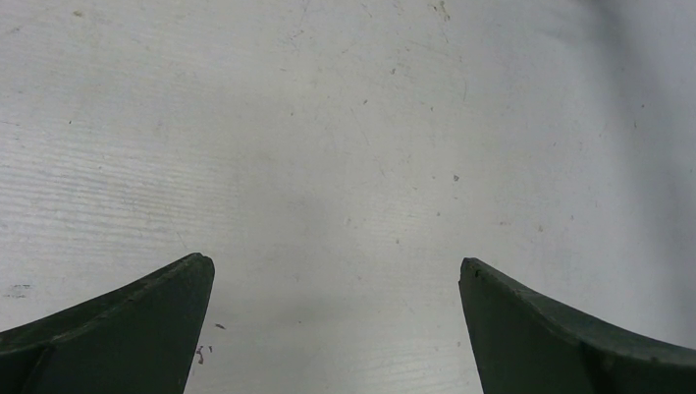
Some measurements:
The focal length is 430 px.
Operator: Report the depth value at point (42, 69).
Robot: roughly 19.5 cm
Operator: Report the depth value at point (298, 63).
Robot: roughly 25.8 cm
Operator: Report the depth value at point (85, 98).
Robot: roughly 20.1 cm
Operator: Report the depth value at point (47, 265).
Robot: roughly 18.3 cm
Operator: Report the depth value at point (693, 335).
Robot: roughly 42.7 cm
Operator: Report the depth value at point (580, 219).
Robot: roughly 36.6 cm
